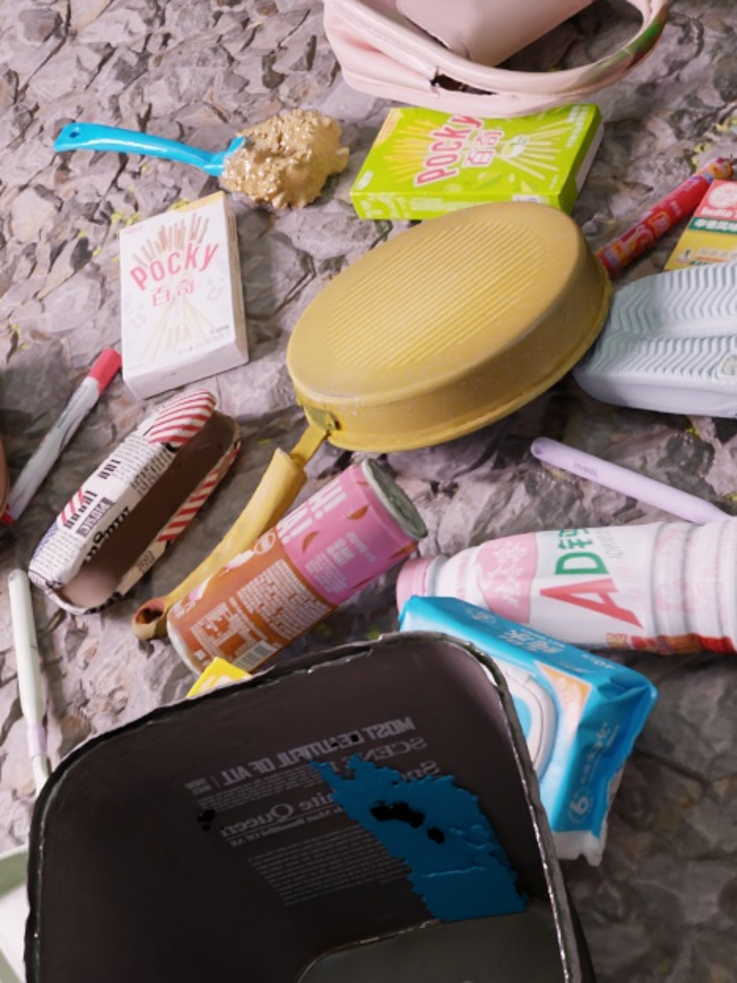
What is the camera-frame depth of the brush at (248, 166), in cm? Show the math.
Edges: (55, 149), (342, 131)
Real size across the line of sight ~ 21.5 cm
Size in the image = sqrt((342 - 55)**2 + (149 - 131)**2) = 288 px
Focal length ~ 1450 px
Distance = focal length * real size / size in the image = 1450 * 21.5 / 288 = 108.2 cm
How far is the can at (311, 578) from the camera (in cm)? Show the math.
Edges: (181, 658), (406, 494)
Real size across the line of sight ~ 15.4 cm
Size in the image = sqrt((406 - 181)**2 + (658 - 494)**2) = 278 px
Distance = focal length * real size / size in the image = 1450 * 15.4 / 278 = 80.3 cm
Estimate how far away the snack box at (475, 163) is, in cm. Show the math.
Edges: (361, 164), (593, 159)
Real size across the line of sight ~ 15.6 cm
Size in the image = sqrt((593 - 361)**2 + (164 - 159)**2) = 232 px
Distance = focal length * real size / size in the image = 1450 * 15.6 / 232 = 97.5 cm
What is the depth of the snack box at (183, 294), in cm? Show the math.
Edges: (171, 207), (187, 385)
Real size across the line of sight ~ 12.6 cm
Size in the image = sqrt((187 - 171)**2 + (385 - 207)**2) = 179 px
Distance = focal length * real size / size in the image = 1450 * 12.6 / 179 = 102.1 cm
